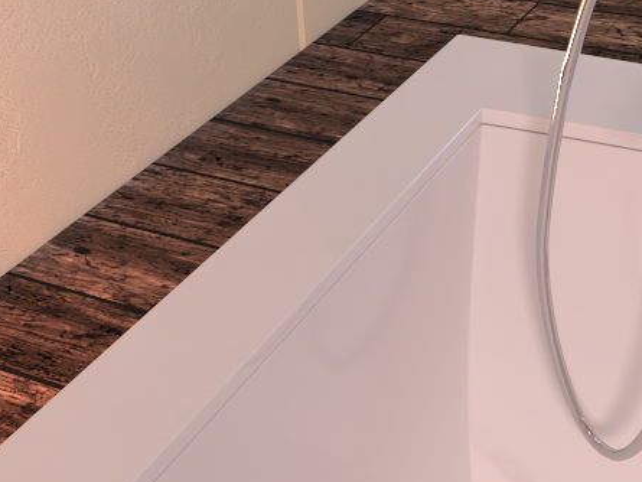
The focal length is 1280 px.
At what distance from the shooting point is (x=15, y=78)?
2.05 meters

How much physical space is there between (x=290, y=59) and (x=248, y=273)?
6.47 feet

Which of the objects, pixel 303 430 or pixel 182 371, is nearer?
pixel 182 371

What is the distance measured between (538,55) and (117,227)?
1214 millimetres

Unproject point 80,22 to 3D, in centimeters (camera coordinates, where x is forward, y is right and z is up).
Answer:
(216, -40, 37)

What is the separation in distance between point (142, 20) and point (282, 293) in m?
1.52

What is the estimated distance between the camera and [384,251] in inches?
38.9

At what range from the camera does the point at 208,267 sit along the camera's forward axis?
3.02 ft

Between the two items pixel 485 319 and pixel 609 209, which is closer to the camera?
pixel 609 209

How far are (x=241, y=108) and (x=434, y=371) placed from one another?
5.12 ft

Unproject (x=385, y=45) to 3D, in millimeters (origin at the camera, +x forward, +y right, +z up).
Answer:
(2881, 147, 442)

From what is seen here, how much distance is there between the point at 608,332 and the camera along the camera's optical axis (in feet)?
3.75

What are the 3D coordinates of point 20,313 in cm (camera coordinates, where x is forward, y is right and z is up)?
(206, -48, -12)

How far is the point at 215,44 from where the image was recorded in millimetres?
2551

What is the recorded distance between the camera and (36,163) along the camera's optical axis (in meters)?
2.15

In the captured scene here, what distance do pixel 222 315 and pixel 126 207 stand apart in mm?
1486

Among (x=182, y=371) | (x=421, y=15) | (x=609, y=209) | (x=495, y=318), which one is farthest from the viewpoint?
(x=421, y=15)

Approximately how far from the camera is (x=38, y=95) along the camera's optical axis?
6.92 feet

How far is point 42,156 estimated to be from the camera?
216 centimetres

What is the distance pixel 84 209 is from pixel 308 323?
1475 mm

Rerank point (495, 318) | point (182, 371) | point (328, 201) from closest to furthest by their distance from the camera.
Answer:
point (182, 371) → point (328, 201) → point (495, 318)

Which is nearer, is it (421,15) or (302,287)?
(302,287)

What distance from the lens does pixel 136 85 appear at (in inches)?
92.4
